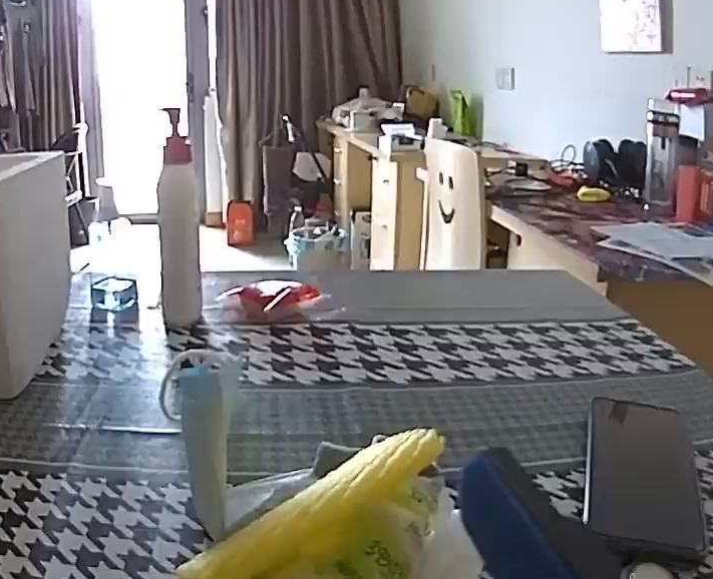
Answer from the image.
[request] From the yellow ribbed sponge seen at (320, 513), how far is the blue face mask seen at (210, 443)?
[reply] 7.8 centimetres.
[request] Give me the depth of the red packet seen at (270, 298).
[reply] 57.7 centimetres.
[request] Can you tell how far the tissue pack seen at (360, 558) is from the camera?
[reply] 23.6 centimetres.
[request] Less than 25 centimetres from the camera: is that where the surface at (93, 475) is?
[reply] No.
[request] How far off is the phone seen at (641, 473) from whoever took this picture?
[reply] 34.0 centimetres.
